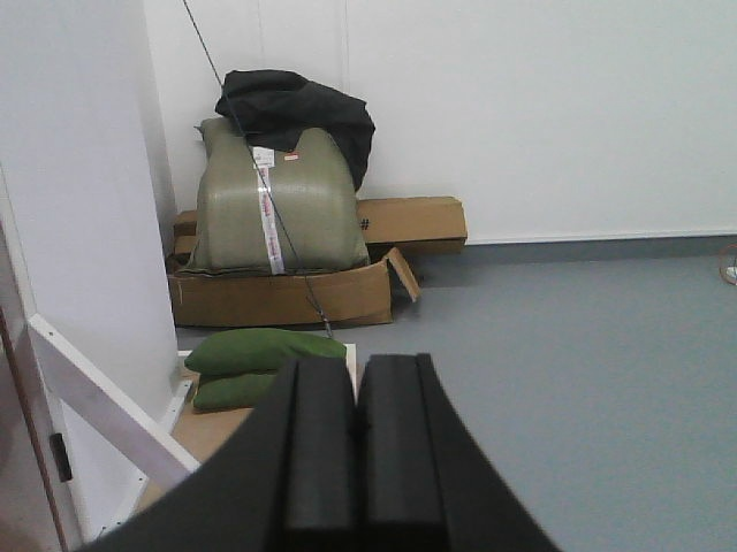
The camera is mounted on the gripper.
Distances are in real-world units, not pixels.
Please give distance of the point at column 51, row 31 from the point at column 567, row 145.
204 cm

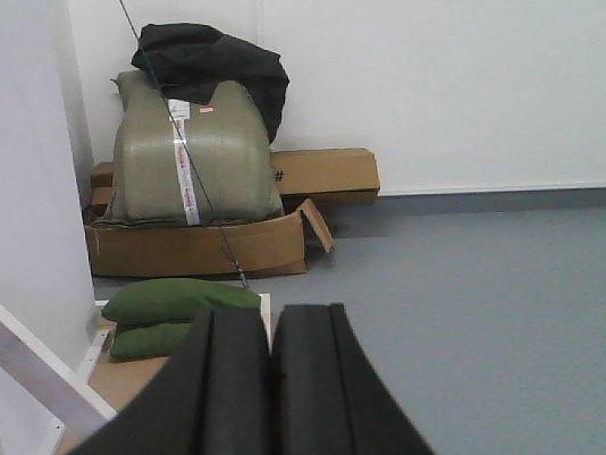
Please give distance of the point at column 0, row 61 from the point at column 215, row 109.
98 cm

